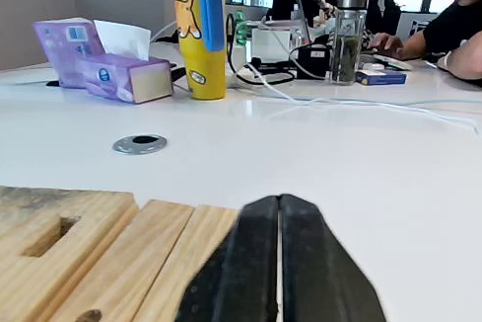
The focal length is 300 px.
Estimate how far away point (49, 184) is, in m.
0.261
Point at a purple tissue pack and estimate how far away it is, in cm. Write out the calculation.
Location: (70, 40)
Edges: (48, 59), (98, 37)
Span in pixels = sqrt((98 - 48)^2 + (59 - 37)^2) = 55 px
Physical span ≈ 10.4 cm
Distance from the camera = focal length * physical span / span in pixels = 300 * 10.4 / 55 = 56.7 cm
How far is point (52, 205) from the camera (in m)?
0.193
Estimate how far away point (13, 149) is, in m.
0.324
